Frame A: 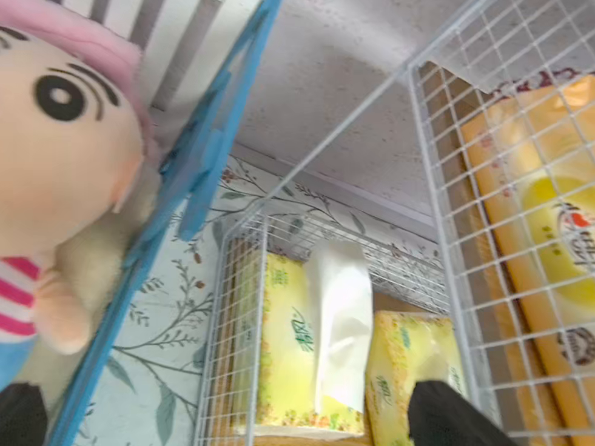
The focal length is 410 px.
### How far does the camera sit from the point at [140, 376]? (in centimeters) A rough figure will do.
32

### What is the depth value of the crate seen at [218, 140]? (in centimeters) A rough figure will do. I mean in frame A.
17

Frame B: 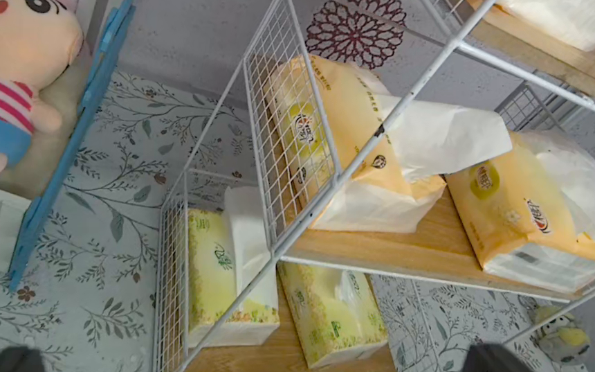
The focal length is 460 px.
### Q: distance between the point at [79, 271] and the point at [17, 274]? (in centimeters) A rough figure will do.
7

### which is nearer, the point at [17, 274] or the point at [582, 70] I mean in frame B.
point at [582, 70]

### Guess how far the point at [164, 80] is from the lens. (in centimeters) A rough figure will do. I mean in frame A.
30

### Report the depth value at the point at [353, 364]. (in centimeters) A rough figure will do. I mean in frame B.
59

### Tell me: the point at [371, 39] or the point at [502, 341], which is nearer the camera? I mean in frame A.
point at [502, 341]

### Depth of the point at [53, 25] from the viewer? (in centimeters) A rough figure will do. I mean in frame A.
24

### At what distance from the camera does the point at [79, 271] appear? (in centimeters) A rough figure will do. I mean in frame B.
49

